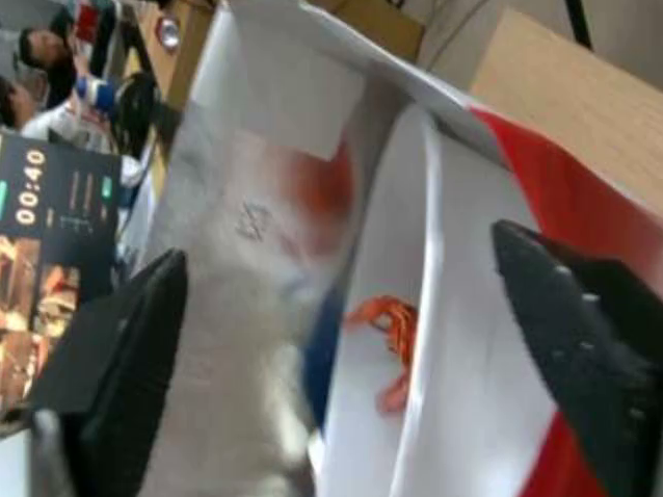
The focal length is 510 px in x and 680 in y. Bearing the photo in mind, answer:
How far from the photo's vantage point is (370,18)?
172.5 cm

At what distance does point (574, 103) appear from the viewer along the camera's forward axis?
443mm

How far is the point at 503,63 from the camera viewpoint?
50.5cm

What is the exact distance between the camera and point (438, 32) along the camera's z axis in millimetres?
1740

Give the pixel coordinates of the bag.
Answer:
(599, 221)

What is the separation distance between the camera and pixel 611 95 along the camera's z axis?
418 mm

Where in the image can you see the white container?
(443,388)

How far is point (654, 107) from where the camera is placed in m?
0.392
